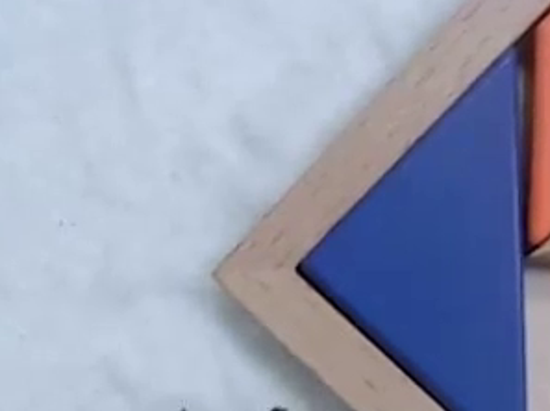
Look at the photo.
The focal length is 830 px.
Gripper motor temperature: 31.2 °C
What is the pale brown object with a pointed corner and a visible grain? A wooden frame or tray
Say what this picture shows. A close view of the corner of a wooden puzzle tray holding a blue triangular piece, with part of an orange piece beside it.
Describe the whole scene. A light wooden tray lies on a pale, whitish surface, with one corner pointing left. A blue triangular piece fits into that corner, and part of an orange piece shows at the right edge. The left side of the view is mostly bare surface.
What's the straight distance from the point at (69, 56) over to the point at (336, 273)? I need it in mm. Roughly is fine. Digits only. 62
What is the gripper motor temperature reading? 31.2 °C
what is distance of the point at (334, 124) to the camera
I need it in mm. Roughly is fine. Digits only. 143
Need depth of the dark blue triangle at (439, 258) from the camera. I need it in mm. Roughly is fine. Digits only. 130
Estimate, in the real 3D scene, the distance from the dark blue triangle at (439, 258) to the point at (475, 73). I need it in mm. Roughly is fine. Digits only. 29
